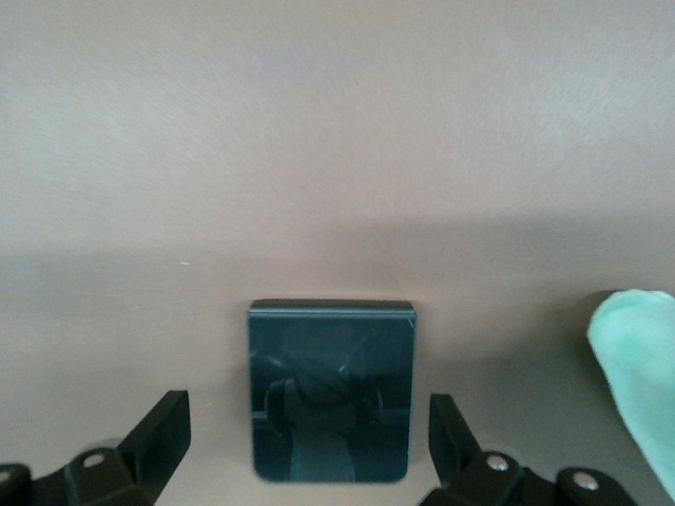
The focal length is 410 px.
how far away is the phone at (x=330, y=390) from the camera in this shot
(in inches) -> Depth: 7.1 inches.
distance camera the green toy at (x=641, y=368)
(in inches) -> Maybe 6.0 inches.
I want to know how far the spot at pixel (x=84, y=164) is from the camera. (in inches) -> It's 6.9 inches away.
